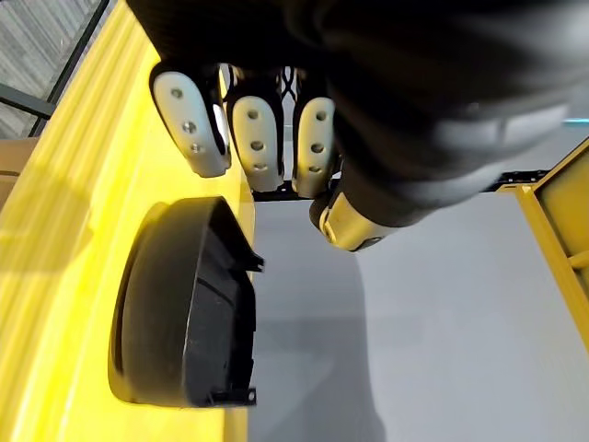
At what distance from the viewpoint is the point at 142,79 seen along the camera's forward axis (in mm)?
204

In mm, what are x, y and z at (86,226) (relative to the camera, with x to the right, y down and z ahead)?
(-109, -1, 141)

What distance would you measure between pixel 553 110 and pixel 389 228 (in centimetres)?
5.0

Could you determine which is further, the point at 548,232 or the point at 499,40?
the point at 548,232

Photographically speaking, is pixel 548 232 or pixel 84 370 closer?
pixel 84 370

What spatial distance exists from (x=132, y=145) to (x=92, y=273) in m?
0.09

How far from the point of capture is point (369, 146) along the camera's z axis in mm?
73

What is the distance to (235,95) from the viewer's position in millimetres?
92

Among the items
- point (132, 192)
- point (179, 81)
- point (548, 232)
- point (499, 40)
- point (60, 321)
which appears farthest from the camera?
point (548, 232)

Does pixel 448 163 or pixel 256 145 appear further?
pixel 256 145

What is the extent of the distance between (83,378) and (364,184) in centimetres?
15.6

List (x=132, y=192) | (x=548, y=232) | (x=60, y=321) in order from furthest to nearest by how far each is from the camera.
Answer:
(x=548, y=232) > (x=132, y=192) > (x=60, y=321)

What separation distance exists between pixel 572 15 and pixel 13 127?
105.1 cm

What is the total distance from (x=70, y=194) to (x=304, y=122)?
0.13 m

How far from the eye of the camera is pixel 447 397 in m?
0.72

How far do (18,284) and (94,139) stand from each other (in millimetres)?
89

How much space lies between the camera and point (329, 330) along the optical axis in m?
0.79

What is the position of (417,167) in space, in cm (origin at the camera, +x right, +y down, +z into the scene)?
(2.8, -1.5, 6.7)

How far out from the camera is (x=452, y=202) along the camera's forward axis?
0.08 meters

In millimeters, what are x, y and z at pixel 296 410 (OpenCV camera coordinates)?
(-14, 449, 687)

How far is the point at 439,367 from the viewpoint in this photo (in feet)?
2.49

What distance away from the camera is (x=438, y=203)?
78 mm

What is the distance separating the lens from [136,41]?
0.721 feet
